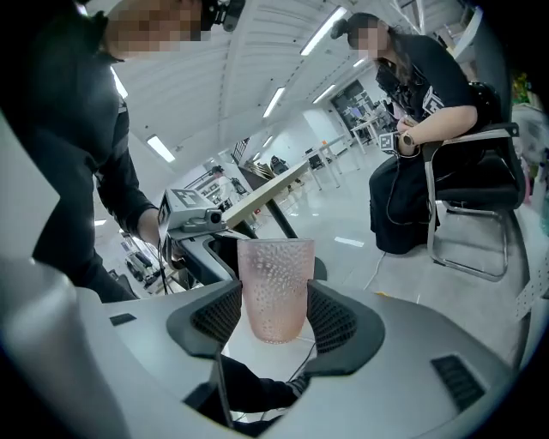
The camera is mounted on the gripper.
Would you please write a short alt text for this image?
A gripper holds a textured pinkish cup in a bright room with two people nearby.
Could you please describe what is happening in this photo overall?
A gripper in the foreground holds a translucent pinkish cup with a bumpy texture between its dark, ridged jaws. Behind it, one person in dark clothing stands at the left, and another in dark clothing sits on a chair at the right. They are in a bright indoor room with tables and ceiling lights.
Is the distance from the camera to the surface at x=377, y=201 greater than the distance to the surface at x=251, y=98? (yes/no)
no
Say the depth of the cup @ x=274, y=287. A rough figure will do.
10 cm
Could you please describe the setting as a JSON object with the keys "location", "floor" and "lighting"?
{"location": "indoor room resembling an office or workshop", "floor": "pale and shiny", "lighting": "long bright ceiling lights"}
